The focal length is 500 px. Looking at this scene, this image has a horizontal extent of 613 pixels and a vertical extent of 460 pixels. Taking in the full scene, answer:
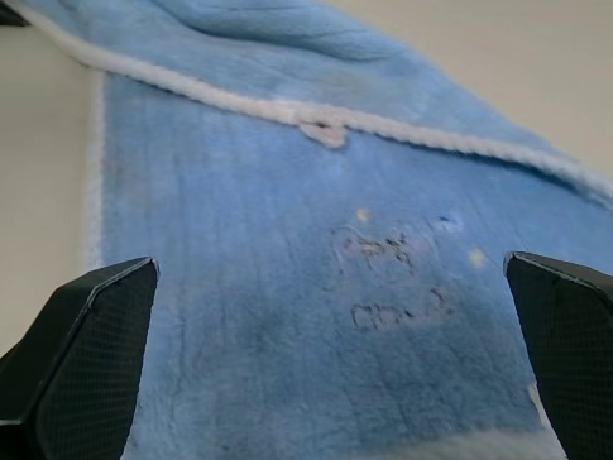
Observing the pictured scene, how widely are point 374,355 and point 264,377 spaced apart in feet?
0.118

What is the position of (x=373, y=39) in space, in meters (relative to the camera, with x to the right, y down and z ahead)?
(0.039, -0.112, 0.299)

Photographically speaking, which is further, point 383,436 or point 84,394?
point 383,436

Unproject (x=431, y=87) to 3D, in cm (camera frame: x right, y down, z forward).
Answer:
(6.7, -7.6, 27.4)

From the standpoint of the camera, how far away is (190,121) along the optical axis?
0.235 meters

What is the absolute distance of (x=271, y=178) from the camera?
0.214m

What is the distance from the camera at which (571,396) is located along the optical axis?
80 mm

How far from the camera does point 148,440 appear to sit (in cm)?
13.4

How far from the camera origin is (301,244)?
189 millimetres

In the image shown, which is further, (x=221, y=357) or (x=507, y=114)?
(x=507, y=114)

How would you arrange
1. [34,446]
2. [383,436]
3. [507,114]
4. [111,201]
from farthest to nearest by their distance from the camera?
[507,114], [111,201], [383,436], [34,446]

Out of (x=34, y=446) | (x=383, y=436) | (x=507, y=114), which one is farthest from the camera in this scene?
(x=507, y=114)

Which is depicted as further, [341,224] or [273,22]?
[273,22]

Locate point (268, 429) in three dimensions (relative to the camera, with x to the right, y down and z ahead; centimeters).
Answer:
(-1.1, 5.7, 14.0)

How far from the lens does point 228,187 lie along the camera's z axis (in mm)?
208

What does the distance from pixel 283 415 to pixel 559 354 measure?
8.3 cm

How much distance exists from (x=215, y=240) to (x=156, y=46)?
0.480 ft

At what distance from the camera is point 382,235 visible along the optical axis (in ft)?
0.647

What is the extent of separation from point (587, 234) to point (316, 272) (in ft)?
0.380

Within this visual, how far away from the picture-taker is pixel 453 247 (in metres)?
0.197

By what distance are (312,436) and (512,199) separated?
0.138 meters

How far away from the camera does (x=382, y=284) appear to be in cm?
18.0

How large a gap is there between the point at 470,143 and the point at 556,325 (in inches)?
6.62
